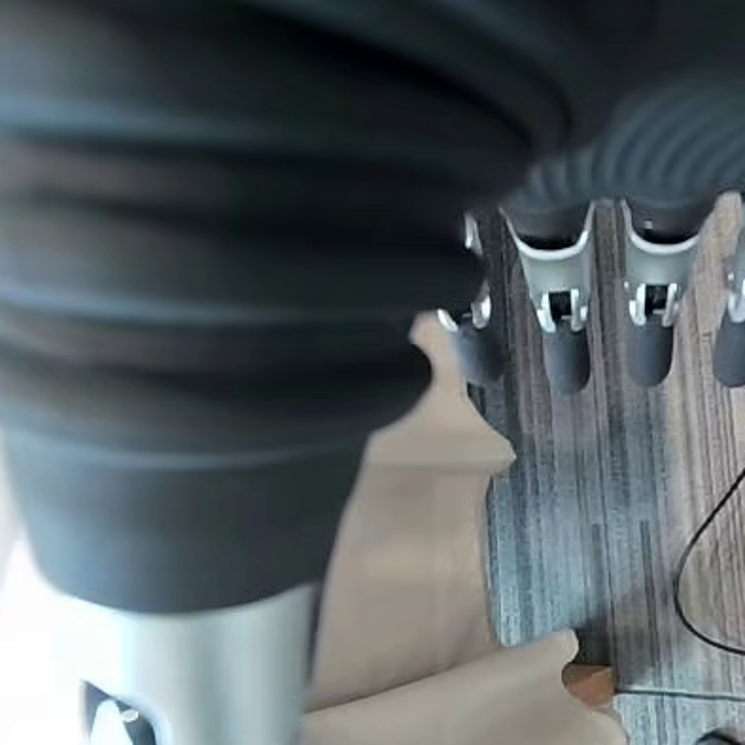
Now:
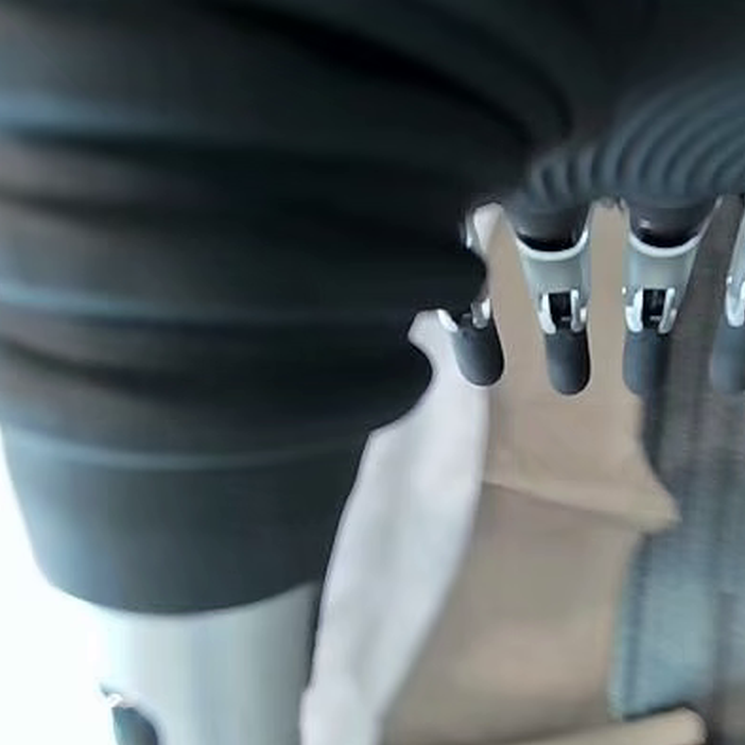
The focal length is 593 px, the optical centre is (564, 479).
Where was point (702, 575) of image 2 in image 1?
[572, 514]
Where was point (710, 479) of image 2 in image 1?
[563, 421]
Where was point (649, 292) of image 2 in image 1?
on the gripper
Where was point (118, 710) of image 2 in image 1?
on the gripper
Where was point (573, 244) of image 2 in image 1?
on the gripper
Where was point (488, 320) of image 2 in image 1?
on the gripper
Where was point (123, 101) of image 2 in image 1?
on the gripper
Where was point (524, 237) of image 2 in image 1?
on the gripper
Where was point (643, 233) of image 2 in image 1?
on the gripper
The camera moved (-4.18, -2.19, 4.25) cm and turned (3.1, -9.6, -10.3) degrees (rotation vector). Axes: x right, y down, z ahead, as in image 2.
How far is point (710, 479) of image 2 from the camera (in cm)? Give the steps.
Match in image 1: (563, 421)
Lens distortion: small
Corrected for the turn = (563, 421) rotated by (-3.1, 9.6, 10.3) degrees = (670, 462)
Parallax in x = 670 - 710 = -40 px
Pixels from centre = 670 - 564 = 106 px
Depth = (focal length · move right - pixels from centre · move ahead) / parallax = (593 · (-4.18) - 106 · 4.25) / (-40) = (-2478.74 - 450.5) / (-40) = -2929.24 / (-40) = 73.2 cm
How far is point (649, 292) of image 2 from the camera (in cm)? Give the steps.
Match in image 1: it moves with the camera, so can't triangulate
Estimated depth ≈ 14.6 cm
